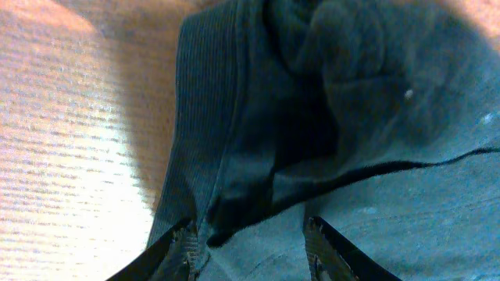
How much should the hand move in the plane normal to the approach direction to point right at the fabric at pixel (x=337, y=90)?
3.0 centimetres to the right, 5.0 centimetres up.
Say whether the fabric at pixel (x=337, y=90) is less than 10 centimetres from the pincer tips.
Yes.
